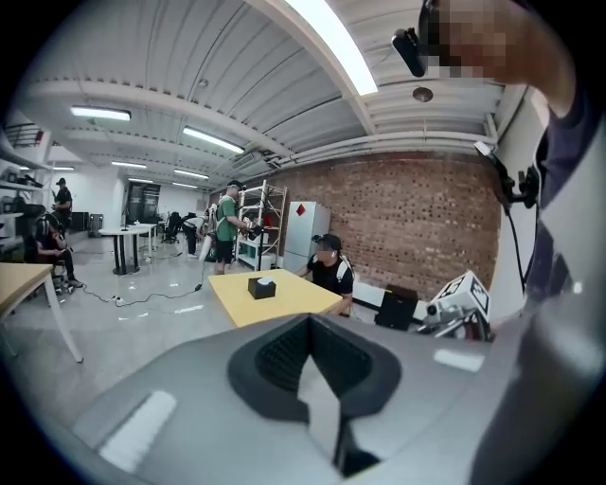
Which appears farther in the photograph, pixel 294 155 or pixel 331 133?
pixel 294 155

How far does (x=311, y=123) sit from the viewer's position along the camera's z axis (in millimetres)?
1996

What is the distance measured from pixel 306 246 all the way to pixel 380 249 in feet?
3.667

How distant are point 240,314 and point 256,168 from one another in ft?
12.923

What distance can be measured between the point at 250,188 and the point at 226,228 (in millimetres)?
3129

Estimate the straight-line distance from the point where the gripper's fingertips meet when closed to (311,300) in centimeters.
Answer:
68.8

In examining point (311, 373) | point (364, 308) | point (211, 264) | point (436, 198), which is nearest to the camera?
point (311, 373)

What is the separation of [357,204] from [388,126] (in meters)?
1.381

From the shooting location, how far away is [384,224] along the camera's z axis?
77.10 inches

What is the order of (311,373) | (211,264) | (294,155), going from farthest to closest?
(211,264) > (294,155) > (311,373)

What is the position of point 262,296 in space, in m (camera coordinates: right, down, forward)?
(-0.216, 0.263, 0.670)

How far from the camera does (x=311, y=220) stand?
2076 mm

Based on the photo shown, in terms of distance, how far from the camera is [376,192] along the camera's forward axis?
6.638 ft

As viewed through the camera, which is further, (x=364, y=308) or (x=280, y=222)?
(x=280, y=222)

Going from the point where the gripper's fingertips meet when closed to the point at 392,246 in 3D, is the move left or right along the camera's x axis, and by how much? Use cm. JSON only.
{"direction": "right", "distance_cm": 124.3}

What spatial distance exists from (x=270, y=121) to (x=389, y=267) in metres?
3.081

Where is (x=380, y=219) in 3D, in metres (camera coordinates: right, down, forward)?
(1.116, -0.363, 2.004)

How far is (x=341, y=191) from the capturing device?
2.401 metres

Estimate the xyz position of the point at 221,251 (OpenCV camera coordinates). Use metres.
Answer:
(-1.155, 0.112, 1.772)

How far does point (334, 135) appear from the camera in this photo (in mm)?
2252

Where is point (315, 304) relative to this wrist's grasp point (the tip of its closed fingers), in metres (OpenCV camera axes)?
(0.042, 0.268, 0.603)

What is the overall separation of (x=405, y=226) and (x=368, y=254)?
681mm

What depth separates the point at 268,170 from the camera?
351.1cm

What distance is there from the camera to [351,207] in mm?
2285

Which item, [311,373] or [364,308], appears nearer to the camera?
[311,373]

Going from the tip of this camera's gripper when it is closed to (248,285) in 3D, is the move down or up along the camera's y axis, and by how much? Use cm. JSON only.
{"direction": "down", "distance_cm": 17.5}

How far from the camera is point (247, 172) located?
3.883m
